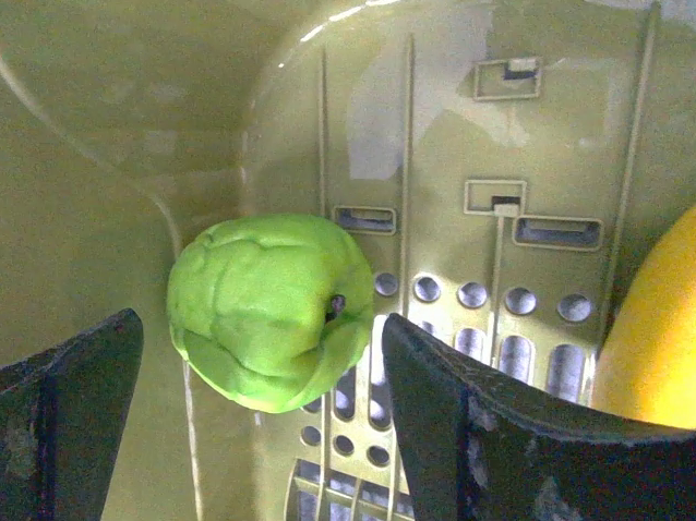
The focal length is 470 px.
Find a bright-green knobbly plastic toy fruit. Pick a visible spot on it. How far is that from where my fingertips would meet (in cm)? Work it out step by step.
Where the fingertips would meet: at (260, 317), depth ≈ 14.9 cm
Bright-green knobbly plastic toy fruit: at (270, 278), depth ≈ 13.3 cm
Forward = object depth − fingertip depth = 13.3 − 14.9 = -1.6 cm
Right of the fingertips ≈ 0.3 cm
Down from the fingertips ≈ -1.3 cm
Total distance = √(forward² + right² + down²) = √((-1.6)² + 0.3² + (-1.3)²) = 2.1 cm
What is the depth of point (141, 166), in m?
0.154
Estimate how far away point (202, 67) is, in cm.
15.3
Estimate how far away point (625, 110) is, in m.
0.131
